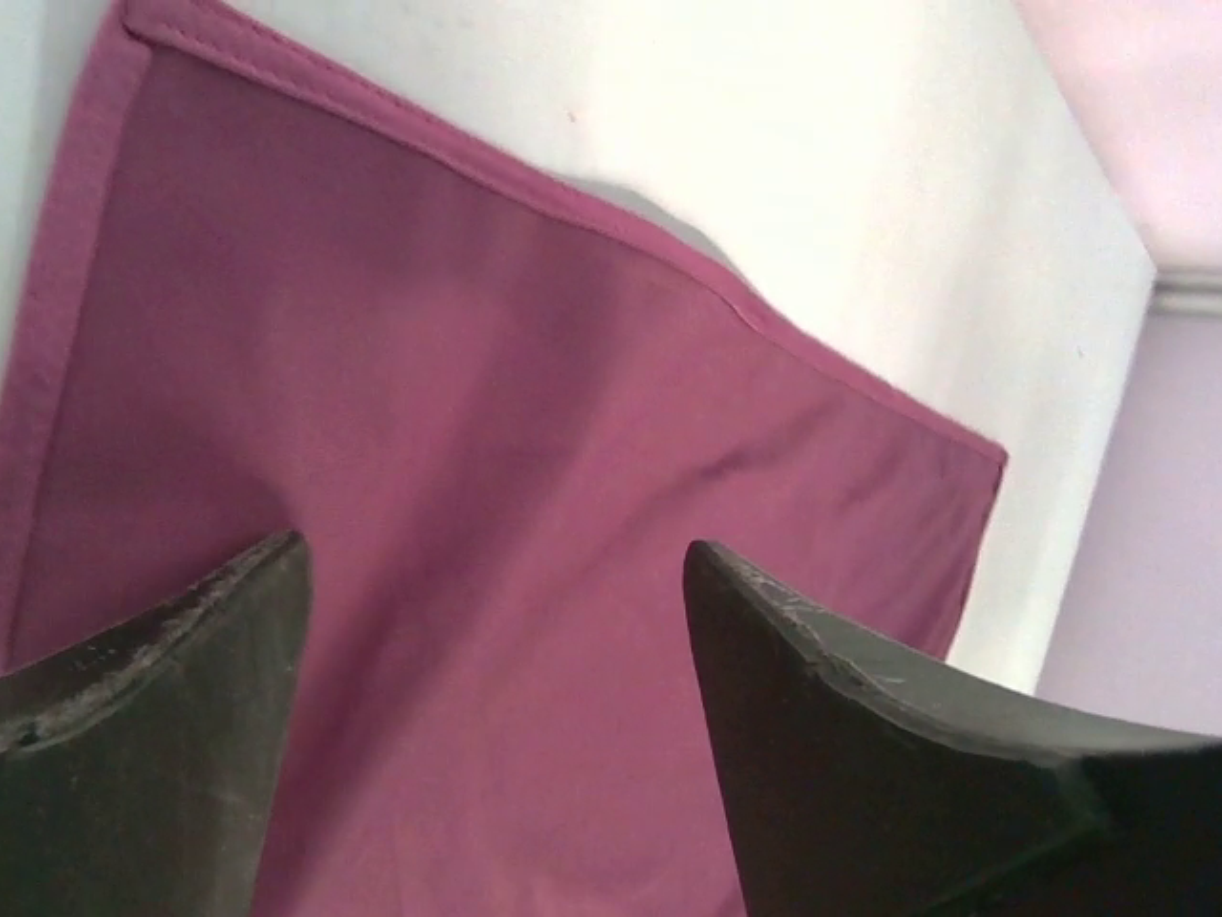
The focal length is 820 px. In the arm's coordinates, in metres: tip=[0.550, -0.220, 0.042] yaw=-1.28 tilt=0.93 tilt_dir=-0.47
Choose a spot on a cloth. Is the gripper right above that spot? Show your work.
Cloth: at (365, 344)
Where the gripper would land: (408, 528)
Gap right in the picture ≈ -0.008 m
Gap up in the picture ≈ 0.038 m
Picture right, in the arm's axes = (cos(yaw), sin(yaw)) = (cos(-1.28), sin(-1.28)) = (0.287, -0.958)
Picture up, in the arm's axes = (-sin(yaw), cos(yaw)) = (0.958, 0.287)
Move = gap right × picture right + gap up × picture up = -0.008 × (0.287, -0.958) + 0.038 × (0.958, 0.287) = (0.034, 0.019) m
Target = tip + move = (0.550, -0.220) + (0.034, 0.019) = (0.584, -0.201) m
Length of the move = √(0.034² + 0.019²) = 0.039 m
Lined up (within 0.02 m)? 0.039 ≥ 0.02, so no
